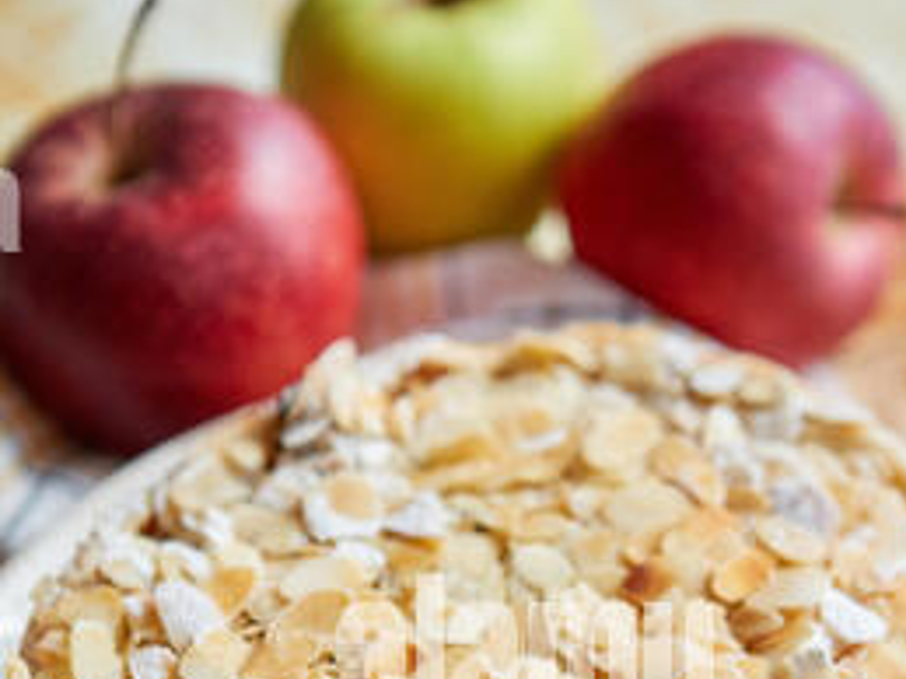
**Estimate, in the real 3D scene, the distance from the green apple at column 446, row 78 to the red apple at column 743, row 194.**
approximately 74 millimetres

**will need to grip the red apple at column 743, row 194, how wide is it**
approximately 74 millimetres

